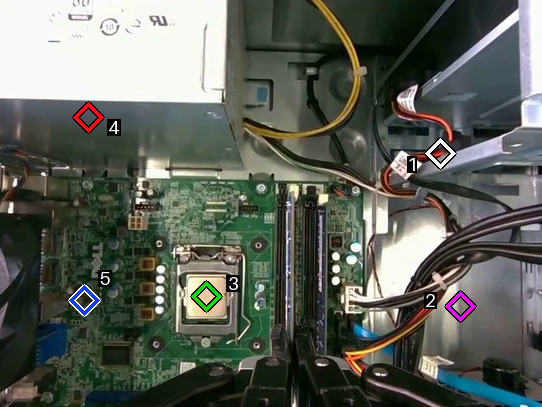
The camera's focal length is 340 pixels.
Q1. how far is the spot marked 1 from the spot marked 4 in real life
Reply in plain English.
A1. The vector from the spot marked 4 to the spot marked 1 has a length of 181 millimeters.

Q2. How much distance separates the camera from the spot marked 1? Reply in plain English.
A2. Looking through the camera, the spot marked 1 is about 192 millimeters away.

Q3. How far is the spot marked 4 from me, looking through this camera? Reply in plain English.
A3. In camera coordinates, the spot marked 4 has a depth of 136 millimeters.

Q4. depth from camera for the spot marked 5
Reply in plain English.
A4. Looking through the camera, the spot marked 5 is about 249 millimeters away.

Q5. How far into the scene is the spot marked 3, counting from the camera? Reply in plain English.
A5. The distance from the camera to the spot marked 3 comes out to 247 millimeters.

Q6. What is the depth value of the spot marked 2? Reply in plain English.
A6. The z-distance from the camera to the spot marked 2 is 277 millimeters.

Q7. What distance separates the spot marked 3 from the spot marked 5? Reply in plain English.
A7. The segment joining the spot marked 3 and the spot marked 5 has a length of 92 millimeters.

